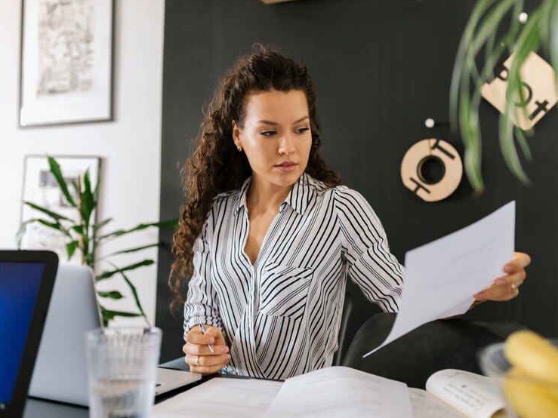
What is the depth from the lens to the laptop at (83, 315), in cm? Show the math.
Edges: (31, 378), (200, 377)
Physical size across the view ≈ 27.0 cm
Size in the image = √((200 − 31)² + (378 − 377)²) = 169 px
Focal length ≈ 580 px
Depth = focal length × physical size / size in the image = 580 × 27.0 / 169 = 92.7 cm
